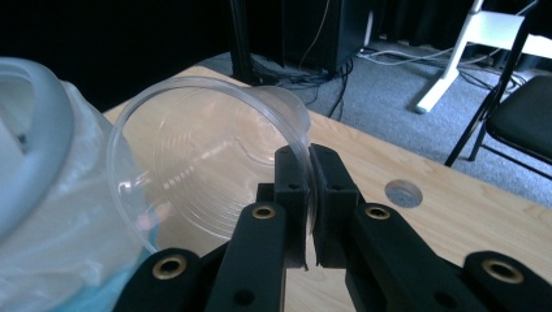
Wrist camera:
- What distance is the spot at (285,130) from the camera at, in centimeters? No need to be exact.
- about 9 centimeters
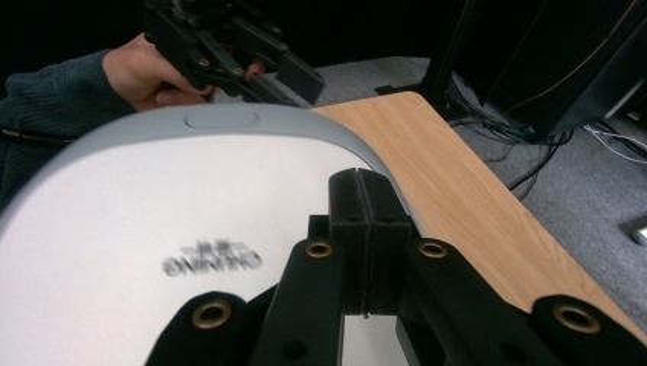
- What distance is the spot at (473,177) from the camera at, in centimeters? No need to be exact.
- about 53 centimeters
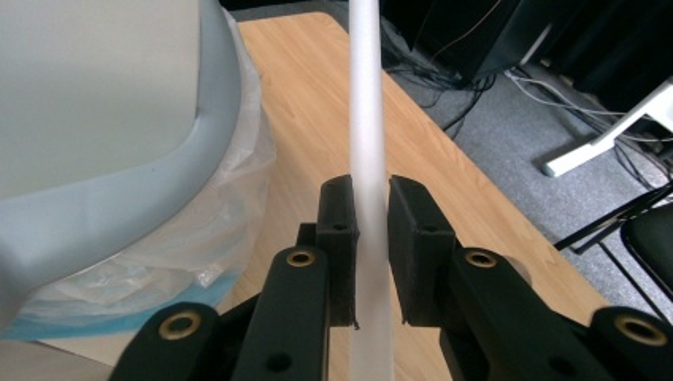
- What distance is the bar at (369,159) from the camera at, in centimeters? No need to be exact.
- about 11 centimeters
